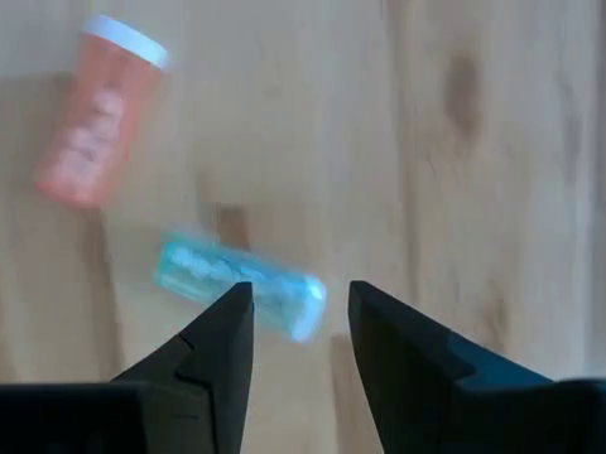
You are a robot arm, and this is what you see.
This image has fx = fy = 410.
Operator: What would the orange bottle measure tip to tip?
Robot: 2.7 inches
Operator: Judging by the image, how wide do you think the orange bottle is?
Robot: 1.0 inches
